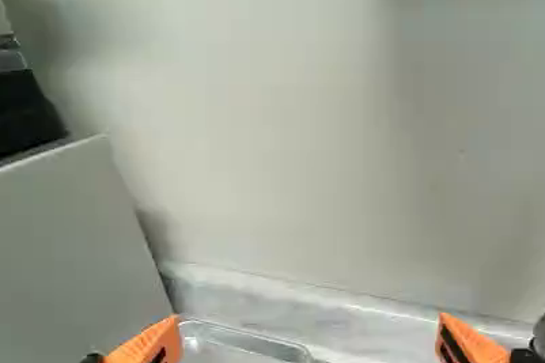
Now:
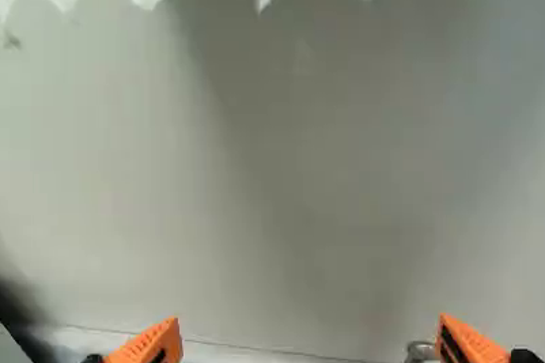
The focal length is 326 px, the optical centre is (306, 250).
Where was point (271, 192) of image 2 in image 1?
[430, 125]
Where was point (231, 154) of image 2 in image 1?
[399, 85]
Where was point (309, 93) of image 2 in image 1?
[498, 19]
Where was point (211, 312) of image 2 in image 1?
[333, 252]
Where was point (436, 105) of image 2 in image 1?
out of view
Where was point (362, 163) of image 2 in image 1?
[536, 94]
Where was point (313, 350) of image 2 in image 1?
[429, 299]
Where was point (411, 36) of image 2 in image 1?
out of view
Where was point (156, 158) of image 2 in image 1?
[322, 90]
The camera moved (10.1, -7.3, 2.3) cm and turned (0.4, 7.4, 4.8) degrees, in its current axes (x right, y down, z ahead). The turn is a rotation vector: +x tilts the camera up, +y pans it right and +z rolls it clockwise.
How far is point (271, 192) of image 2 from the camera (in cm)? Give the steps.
In image 1: (430, 125)
Lens distortion: small
Corrected for the turn = (430, 125) rotated by (-0.4, -7.4, -4.8) degrees = (373, 124)
Disparity in x = 373 - 271 = 102 px
Pixels from centre = 373 - 306 = 67 px
Depth = (focal length * move right - pixels from centre * move ahead) / disparity = (326 * 10.1 - 67 * 2.3) / 102 = (3292.6 - 154.1) / 102 = 3138.5 / 102 = 30.8 cm
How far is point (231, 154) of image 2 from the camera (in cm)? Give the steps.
In image 1: (399, 85)
Lens distortion: small
Corrected for the turn = (399, 85) rotated by (-0.4, -7.4, -4.8) degrees = (341, 87)
Disparity in x = 341 - 231 = 110 px
Pixels from centre = 341 - 306 = 35 px
Depth = (focal length * move right - pixels from centre * move ahead) / disparity = (326 * 10.1 - 35 * 2.3) / 110 = (3292.6 - 80.5) / 110 = 3212.1 / 110 = 29.2 cm
